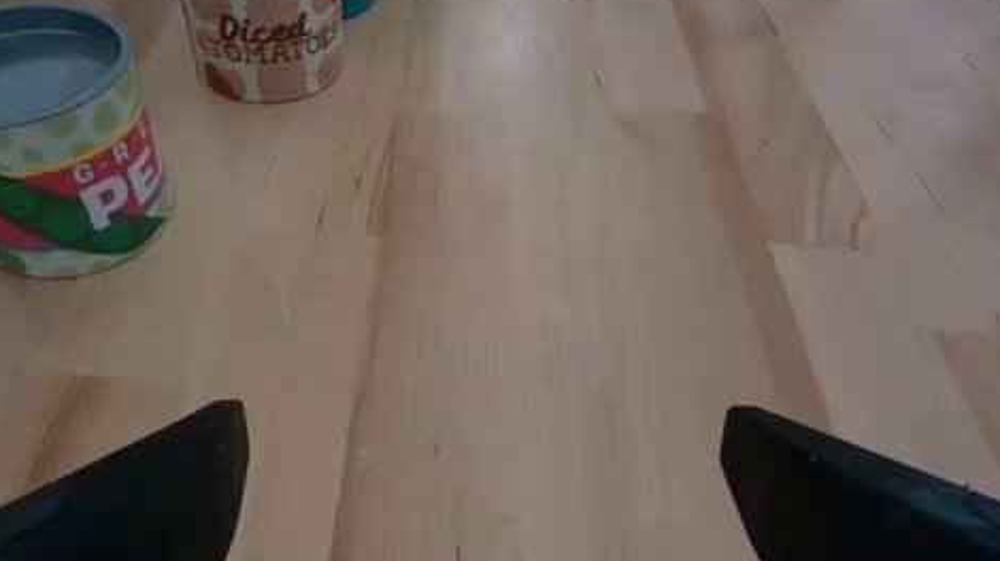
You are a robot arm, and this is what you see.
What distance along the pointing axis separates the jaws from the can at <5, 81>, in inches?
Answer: 5 in along the approach axis.
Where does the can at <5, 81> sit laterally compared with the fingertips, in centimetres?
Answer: It comes to 14 cm to the left.
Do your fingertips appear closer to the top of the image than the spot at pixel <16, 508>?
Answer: Yes.
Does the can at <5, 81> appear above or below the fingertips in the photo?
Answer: In the photo, the can at <5, 81> is above the fingertips.
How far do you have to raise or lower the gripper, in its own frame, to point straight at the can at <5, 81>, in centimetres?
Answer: You'd move 5 cm up.
